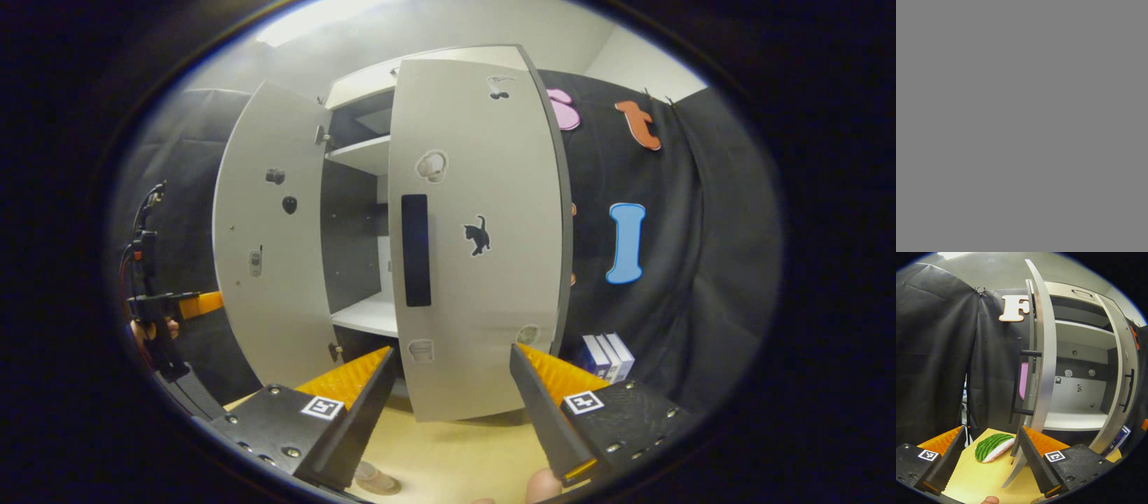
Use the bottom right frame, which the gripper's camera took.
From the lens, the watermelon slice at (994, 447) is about 40.7 cm away.
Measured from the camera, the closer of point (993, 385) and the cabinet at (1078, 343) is the cabinet at (1078, 343).
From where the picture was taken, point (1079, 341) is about 54.7 cm away.
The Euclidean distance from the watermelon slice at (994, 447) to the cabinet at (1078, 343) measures 76.6 cm.
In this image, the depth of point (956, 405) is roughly 56.3 cm.
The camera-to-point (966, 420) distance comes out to 70.6 cm.
